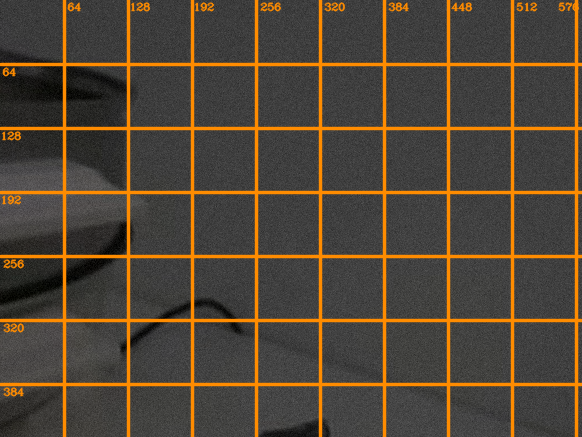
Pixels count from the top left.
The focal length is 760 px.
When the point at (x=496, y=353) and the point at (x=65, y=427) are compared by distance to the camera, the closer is the point at (x=65, y=427).
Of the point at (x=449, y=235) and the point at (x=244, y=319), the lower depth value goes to the point at (x=449, y=235).
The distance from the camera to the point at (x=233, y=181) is 67cm.
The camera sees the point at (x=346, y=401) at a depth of 56cm.
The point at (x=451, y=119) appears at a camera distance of 56cm.
